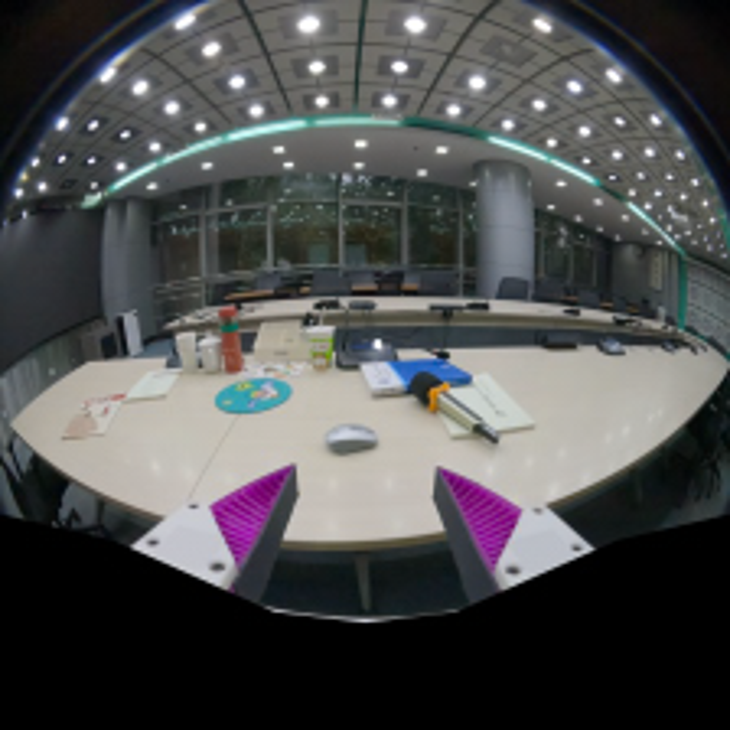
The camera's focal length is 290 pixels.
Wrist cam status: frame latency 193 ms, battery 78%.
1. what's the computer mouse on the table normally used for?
It's used to move the pointer and click on things on a computer.
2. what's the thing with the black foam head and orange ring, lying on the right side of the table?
It's a handheld microphone.
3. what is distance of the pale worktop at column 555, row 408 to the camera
about 63.1 centimetres
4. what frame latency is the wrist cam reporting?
193 ms
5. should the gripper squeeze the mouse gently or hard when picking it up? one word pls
Gently
